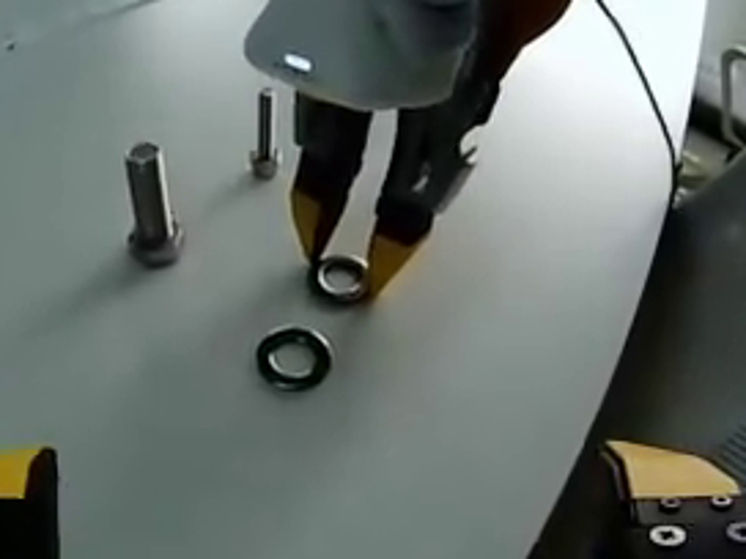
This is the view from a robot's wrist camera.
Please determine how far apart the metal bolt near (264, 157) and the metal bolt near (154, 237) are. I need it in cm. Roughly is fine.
roughly 10 cm

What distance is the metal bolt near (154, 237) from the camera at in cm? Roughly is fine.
roughly 31 cm

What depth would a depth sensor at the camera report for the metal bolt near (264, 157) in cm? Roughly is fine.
roughly 37 cm

